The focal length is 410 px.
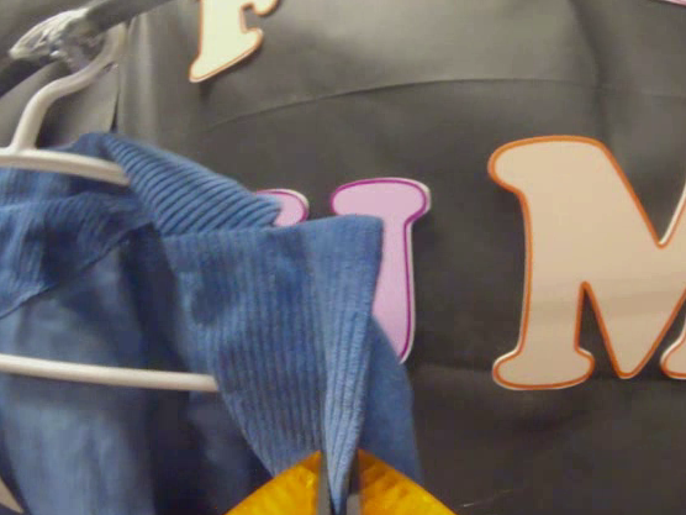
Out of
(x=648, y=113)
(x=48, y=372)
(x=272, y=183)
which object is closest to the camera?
(x=48, y=372)

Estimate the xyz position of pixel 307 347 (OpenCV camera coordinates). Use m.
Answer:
(-0.012, 0.035, 0.133)

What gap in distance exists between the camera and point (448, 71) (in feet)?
1.305

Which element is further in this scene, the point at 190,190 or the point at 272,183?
the point at 272,183

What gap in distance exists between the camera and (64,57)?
126 millimetres

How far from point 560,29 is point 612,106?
0.454ft

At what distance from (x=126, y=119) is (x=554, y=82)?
743 millimetres

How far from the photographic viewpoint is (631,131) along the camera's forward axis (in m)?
0.305

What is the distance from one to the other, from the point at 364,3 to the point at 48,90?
50.2 centimetres

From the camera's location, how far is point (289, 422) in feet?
0.432

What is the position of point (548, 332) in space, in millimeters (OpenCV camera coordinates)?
(210, 83, 356)

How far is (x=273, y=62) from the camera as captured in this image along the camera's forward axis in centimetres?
51.6

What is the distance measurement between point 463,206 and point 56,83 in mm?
375

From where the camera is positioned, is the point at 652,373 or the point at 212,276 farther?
the point at 652,373

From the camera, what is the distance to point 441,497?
16.84 inches

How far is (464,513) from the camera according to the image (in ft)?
1.354

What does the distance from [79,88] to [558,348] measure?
1.470 feet

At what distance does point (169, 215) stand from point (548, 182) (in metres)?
0.330

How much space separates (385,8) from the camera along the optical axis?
443 mm

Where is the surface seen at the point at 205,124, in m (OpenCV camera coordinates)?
(-0.218, -0.247, 0.575)

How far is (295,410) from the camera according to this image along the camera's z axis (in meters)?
0.131

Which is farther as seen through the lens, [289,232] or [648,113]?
[648,113]

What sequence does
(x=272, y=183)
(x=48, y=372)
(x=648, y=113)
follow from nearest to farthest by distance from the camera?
(x=48, y=372) → (x=648, y=113) → (x=272, y=183)
